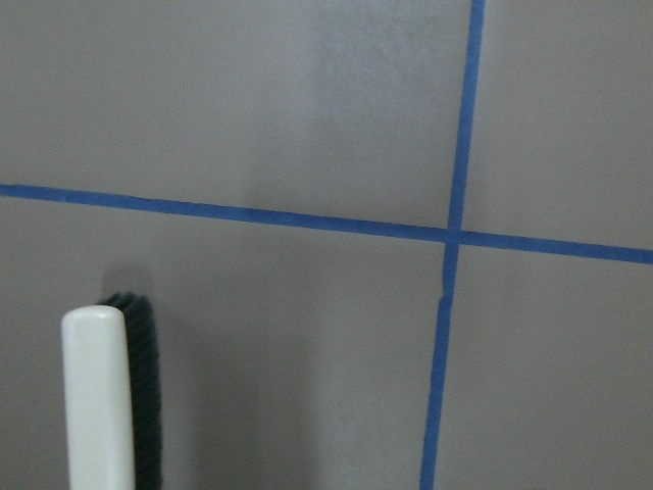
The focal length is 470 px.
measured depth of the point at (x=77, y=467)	0.29 m
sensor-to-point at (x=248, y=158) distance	0.35 m
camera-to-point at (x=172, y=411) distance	0.34 m
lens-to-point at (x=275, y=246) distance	0.34 m
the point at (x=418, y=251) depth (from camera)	0.34 m
